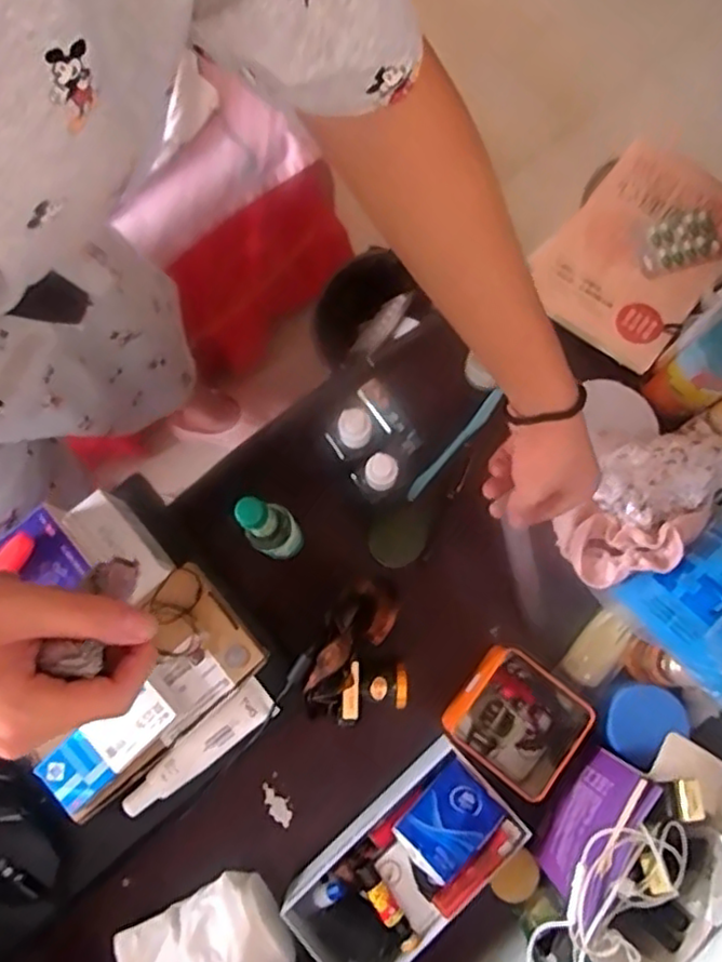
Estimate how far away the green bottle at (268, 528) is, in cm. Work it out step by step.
Edges: (248, 496), (290, 558)
True span ≈ 6.1 cm
Span in pixels = √((290 - 248)² + (558 - 496)²) = 75 px
Focal length ≈ 710 px
Depth = focal length × true span / span in pixels = 710 × 6.1 / 75 = 57.7 cm
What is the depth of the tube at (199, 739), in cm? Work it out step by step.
Edges: (126, 813), (266, 691)
True span ≈ 15.8 cm
Span in pixels = √((266 - 126)² + (813 - 691)²) = 186 px
Depth = focal length × true span / span in pixels = 710 × 15.8 / 186 = 60.3 cm
